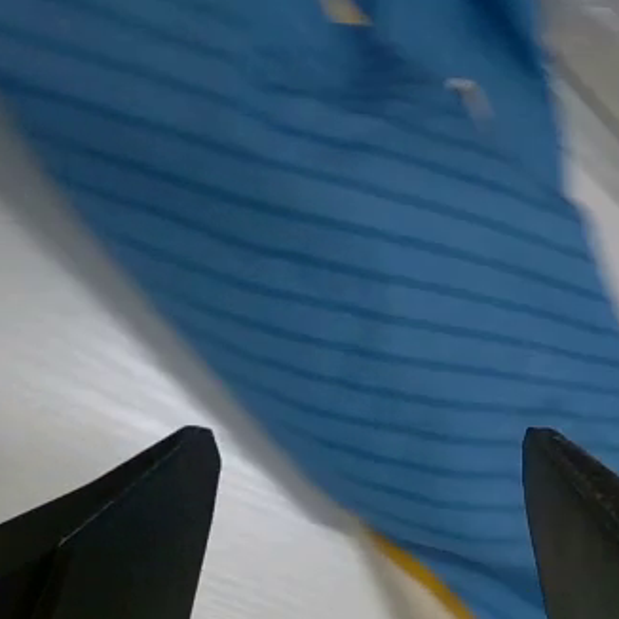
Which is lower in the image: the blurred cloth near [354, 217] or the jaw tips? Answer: the jaw tips
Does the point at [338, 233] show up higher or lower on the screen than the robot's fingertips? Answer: higher
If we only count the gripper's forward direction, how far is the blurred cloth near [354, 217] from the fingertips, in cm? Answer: about 12.3 cm
